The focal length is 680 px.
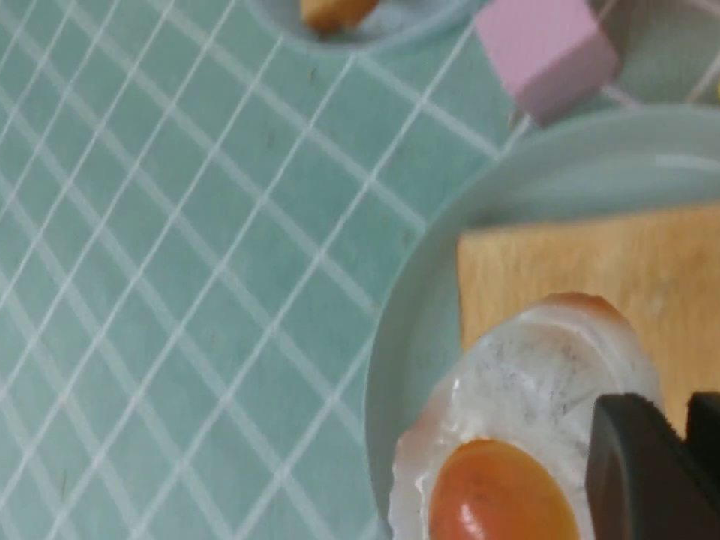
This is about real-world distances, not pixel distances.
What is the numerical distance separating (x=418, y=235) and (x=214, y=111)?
0.161 m

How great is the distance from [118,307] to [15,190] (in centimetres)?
15.6

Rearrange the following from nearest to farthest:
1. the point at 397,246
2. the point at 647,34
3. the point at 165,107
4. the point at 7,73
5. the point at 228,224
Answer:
1. the point at 647,34
2. the point at 397,246
3. the point at 228,224
4. the point at 165,107
5. the point at 7,73

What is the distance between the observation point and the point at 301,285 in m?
0.324

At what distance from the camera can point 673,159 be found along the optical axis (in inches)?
8.96

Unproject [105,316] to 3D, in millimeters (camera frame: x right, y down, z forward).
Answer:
(-148, 27, 405)

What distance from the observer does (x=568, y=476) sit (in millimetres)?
125

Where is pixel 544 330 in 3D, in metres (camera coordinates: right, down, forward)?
(0.038, 0.012, 0.138)

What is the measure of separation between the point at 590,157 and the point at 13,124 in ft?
1.415

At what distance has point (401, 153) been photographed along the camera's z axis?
306 mm

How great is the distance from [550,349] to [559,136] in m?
0.128

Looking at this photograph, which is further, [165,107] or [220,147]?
[165,107]

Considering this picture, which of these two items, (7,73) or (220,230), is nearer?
(220,230)

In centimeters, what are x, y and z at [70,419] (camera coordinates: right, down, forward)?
(-16.7, 8.7, 40.3)

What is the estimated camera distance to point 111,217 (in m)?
0.420

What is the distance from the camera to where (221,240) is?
36.2 centimetres

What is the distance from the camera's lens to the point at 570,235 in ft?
0.741

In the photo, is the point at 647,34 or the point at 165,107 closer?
the point at 647,34

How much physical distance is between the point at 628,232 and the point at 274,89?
0.213 m

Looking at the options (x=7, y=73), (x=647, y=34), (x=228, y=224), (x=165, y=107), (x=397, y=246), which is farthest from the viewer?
(x=7, y=73)

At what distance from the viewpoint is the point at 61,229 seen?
0.448 m

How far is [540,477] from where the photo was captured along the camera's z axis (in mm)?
128

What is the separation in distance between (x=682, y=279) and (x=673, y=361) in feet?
0.083
